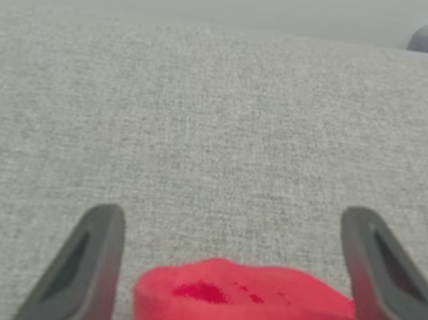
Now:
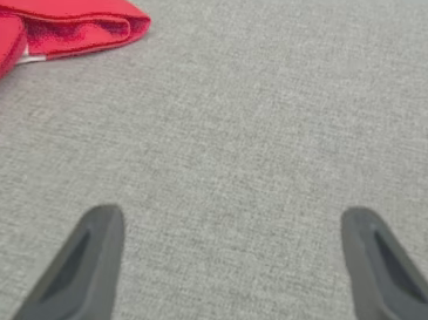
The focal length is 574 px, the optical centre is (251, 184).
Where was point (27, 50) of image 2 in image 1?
out of view
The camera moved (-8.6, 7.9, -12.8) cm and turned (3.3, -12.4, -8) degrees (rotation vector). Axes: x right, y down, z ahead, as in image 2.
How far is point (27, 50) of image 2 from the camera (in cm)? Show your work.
In image 1: out of view, so can't triangulate
Depth ≈ 24.9 cm
